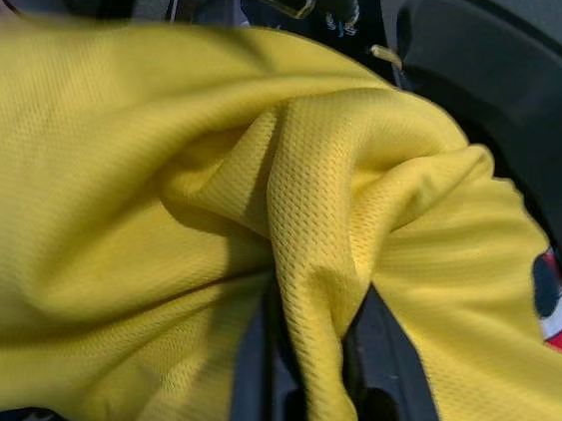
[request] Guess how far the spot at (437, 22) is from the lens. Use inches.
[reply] Roughly 12.6 inches
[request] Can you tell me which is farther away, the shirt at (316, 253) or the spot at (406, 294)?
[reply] The spot at (406, 294)
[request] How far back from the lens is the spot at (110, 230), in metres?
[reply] Roughly 0.096 metres
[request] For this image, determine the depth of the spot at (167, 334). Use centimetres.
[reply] Roughly 9.6 centimetres
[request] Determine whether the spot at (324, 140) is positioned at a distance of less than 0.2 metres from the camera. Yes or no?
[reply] Yes
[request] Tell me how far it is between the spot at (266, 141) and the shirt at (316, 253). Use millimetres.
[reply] Roughly 29 millimetres
